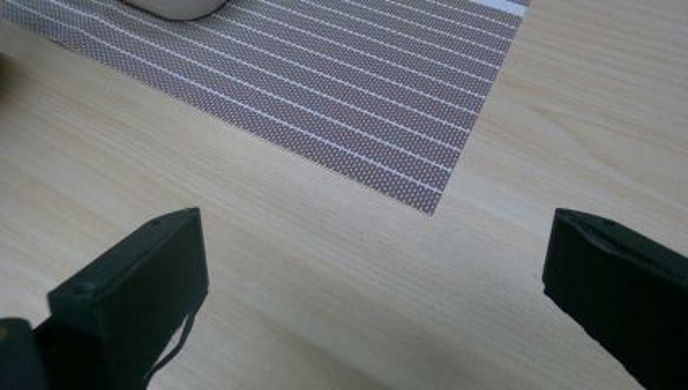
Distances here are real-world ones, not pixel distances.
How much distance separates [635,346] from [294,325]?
0.098m

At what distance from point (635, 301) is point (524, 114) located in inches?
5.26

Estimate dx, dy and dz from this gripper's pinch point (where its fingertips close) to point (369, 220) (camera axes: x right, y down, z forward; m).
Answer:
(0.002, 0.004, 0.037)

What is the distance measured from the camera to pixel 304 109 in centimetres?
17.7

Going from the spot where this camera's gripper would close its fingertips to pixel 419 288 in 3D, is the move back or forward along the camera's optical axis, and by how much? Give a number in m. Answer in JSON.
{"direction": "forward", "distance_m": 0.023}

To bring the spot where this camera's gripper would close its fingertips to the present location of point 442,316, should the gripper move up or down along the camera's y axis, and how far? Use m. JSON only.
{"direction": "down", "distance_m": 0.038}

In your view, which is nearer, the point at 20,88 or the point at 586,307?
the point at 586,307

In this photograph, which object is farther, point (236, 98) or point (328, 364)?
point (236, 98)

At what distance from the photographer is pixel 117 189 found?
0.511 feet

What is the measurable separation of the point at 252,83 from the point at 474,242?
0.135 metres

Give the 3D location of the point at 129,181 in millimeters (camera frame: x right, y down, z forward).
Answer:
(-96, -6, 158)

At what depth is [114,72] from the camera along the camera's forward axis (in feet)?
0.624

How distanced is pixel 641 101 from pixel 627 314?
17.0 cm

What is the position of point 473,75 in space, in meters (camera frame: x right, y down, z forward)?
(0.070, -0.064, 0.190)

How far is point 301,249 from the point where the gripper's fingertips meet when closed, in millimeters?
43

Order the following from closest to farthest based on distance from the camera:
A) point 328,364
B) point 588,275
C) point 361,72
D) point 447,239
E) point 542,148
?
point 588,275 → point 328,364 → point 447,239 → point 542,148 → point 361,72

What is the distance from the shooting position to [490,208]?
152 millimetres

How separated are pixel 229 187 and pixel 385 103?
87 mm

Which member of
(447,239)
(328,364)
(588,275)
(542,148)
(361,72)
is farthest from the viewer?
(361,72)

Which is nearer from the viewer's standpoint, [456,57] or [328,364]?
[328,364]

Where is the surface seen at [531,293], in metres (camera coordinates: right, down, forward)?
(0.072, 0.038, 0.135)

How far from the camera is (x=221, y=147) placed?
16.7 centimetres

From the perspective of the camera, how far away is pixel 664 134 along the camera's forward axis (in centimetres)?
17.2

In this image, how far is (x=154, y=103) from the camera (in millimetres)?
180

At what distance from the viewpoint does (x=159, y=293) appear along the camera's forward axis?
0.068 metres

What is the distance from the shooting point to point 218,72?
0.624 feet

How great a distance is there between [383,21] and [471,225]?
0.445 feet
